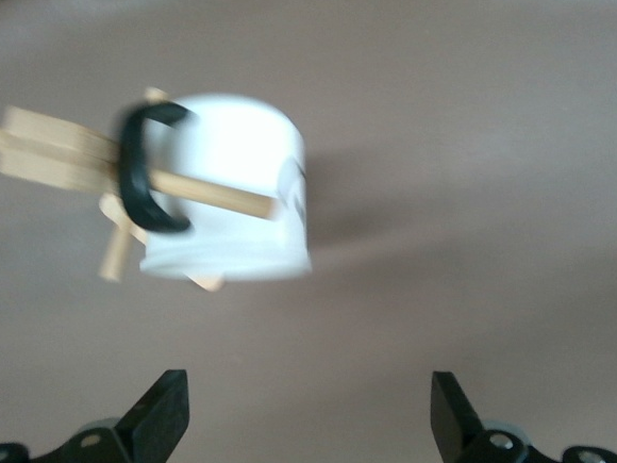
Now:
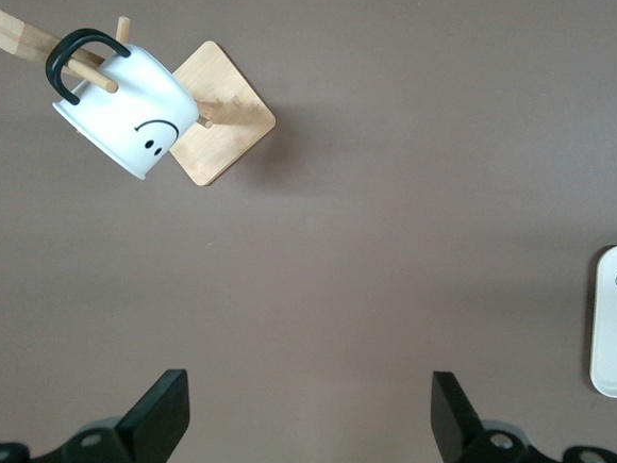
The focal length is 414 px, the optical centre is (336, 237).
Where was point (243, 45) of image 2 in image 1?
hidden
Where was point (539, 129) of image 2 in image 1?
[571, 142]
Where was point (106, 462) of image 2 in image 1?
on the gripper
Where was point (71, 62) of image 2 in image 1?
[165, 178]
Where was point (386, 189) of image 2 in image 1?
[438, 238]
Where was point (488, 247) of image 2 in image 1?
[552, 272]
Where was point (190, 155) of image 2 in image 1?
hidden
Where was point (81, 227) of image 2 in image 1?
[39, 389]
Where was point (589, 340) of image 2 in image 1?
out of view
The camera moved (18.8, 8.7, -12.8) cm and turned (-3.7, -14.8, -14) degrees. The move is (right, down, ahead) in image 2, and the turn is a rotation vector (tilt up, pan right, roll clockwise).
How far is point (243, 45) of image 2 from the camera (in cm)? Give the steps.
In image 1: hidden, so can't triangulate
Estimated depth: about 61.6 cm
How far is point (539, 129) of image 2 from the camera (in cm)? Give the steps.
In image 1: (571, 142)
Lens distortion: small
With the camera's turn undone = (571, 142) rotated by (3.7, 14.8, 14) degrees = (771, 178)
Shift in x = 771 - 539 = 232 px
Pixels from centre = 771 - 336 = 435 px
Depth = (focal length * move right - pixels from centre * move ahead) / shift = (414 * 18.8 - 435 * (-12.8)) / 232 = (7783.2 - (-5568)) / 232 = 13351.2 / 232 = 57.5 cm
